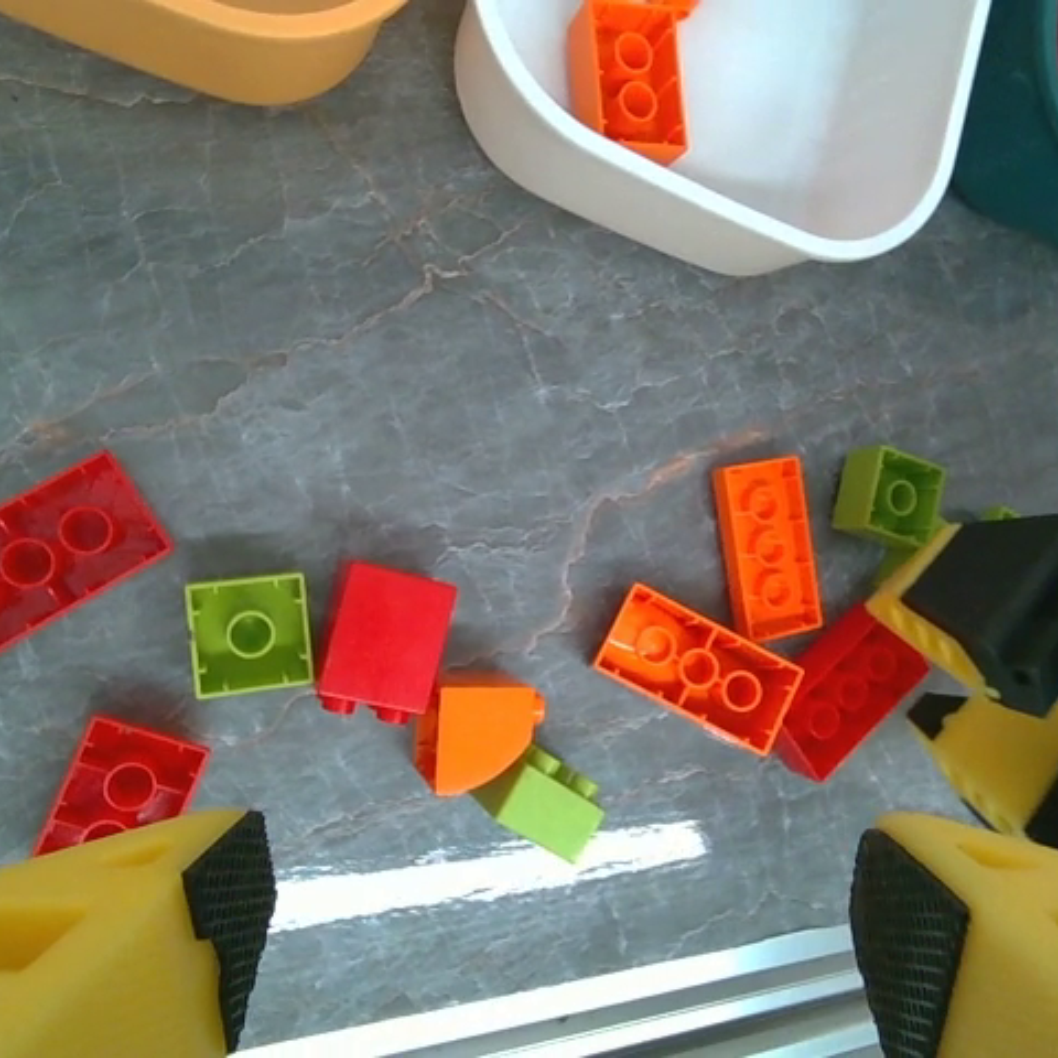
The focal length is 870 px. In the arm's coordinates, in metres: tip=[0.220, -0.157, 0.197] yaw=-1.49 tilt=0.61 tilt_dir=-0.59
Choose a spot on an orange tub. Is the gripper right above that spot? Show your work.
Orange tub: pixel (265, 54)
Spot straight below the gripper: (343, 667)
Error right in the picture ≈ -0.021 m
Error up in the picture ≈ 0.156 m
Picture right, in the arm's axes = (cos(yaw), sin(yaw)) = (cos(-1.49), sin(-1.49)) = (0.081, -0.997)
Picture up, in the arm's axes = (-sin(yaw), cos(yaw)) = (0.997, 0.081)
Move = error right × picture right + error up × picture up = -0.021 × (0.081, -0.997) + 0.156 × (0.997, 0.081) = (0.154, 0.034) m
Goal = tip + move = (0.220, -0.157) + (0.154, 0.034) = (0.374, -0.123) m
Distance to move = √(0.154² + 0.034²) = 0.158 m
Lined up (within 0.02 m)? 0.158 ≥ 0.02, so no
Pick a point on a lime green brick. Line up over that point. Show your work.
Lime green brick: pixel (250, 640)
Spot straight below the gripper: (343, 667)
Error right in the picture ≈ -0.024 m
Error up in the picture ≈ 0.008 m
Picture right, in the arm's axes = (cos(yaw), sin(yaw)) = (cos(-1.49), sin(-1.49)) = (0.081, -0.997)
Picture up, in the arm's axes = (-sin(yaw), cos(yaw)) = (0.997, 0.081)
Move = error right × picture right + error up × picture up = -0.024 × (0.081, -0.997) + 0.008 × (0.997, 0.081) = (0.006, 0.025) m
Goal = tip + move = (0.220, -0.157) + (0.006, 0.025) = (0.226, -0.132) m
Distance to move = √(0.006² + 0.025²) = 0.026 m
Lined up before moving (within 0.02 m)? 0.026 ≥ 0.02, so no
